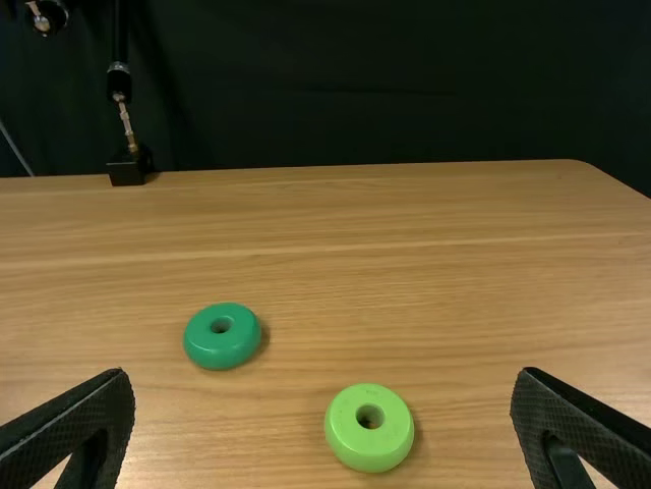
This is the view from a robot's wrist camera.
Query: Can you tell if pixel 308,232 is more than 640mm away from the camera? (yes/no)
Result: No
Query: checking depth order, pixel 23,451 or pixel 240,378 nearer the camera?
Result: Comparing pixel 23,451 with pixel 240,378, the nearer to the camera is pixel 23,451.
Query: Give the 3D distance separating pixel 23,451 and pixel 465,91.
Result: Measured point to point, pixel 23,451 and pixel 465,91 are 704mm apart.
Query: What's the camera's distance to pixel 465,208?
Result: Pixel 465,208 has a depth from the camera of 494mm.
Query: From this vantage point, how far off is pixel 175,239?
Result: Looking through the camera, pixel 175,239 is about 441mm away.
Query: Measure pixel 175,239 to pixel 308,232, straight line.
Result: The distance of pixel 175,239 from pixel 308,232 is about 149mm.
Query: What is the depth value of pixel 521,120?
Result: In camera coordinates, pixel 521,120 has a depth of 663mm.
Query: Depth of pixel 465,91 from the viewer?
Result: Relative to the camera, pixel 465,91 sits at a depth of 639mm.
